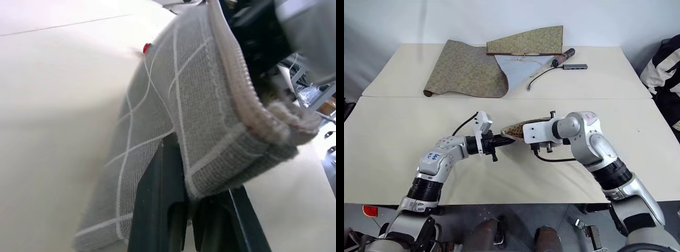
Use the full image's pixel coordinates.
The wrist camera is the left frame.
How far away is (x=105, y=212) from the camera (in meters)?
0.095

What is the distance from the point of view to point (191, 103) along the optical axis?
72 millimetres

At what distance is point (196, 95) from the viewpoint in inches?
2.79

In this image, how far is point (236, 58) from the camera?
2.51 inches

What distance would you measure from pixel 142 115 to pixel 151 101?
0.036 feet

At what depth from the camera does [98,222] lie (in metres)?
0.095

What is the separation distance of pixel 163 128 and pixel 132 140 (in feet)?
0.093

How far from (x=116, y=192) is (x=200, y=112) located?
0.202 feet

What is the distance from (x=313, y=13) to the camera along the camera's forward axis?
10.6cm

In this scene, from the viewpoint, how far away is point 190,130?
68 mm

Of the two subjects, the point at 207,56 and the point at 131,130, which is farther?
the point at 131,130

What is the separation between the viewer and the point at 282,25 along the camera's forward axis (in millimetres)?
121

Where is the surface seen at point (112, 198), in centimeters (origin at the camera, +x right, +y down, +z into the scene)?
(-2.6, 3.5, 10.0)

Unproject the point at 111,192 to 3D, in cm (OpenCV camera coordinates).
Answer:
(-2.8, 3.3, 10.4)

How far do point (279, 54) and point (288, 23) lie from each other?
0.070 feet
